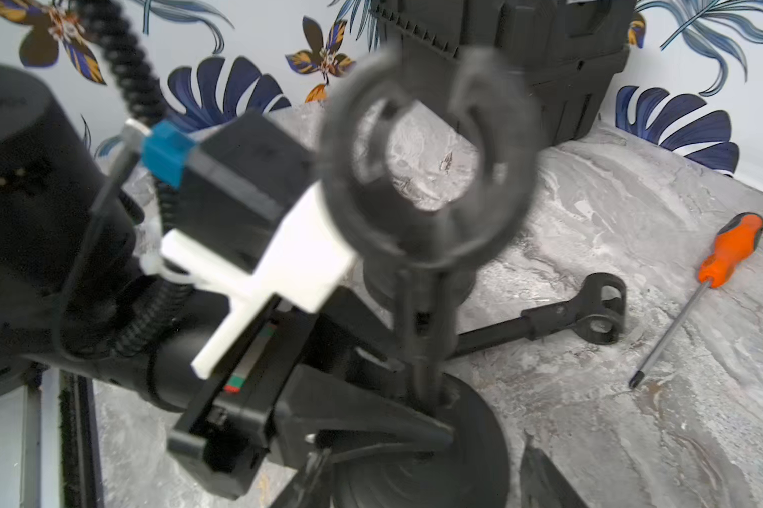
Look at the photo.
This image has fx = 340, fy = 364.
Q1. In image terms, is the screwdriver @ column 728, row 249 left of the end effector? (yes/no)
A1. No

Q2. Along the line the hand is pointing, how far ahead of the fingertips does the screwdriver @ column 728, row 249 lie? Reply in plain English.
A2. The screwdriver @ column 728, row 249: 25.1 cm.

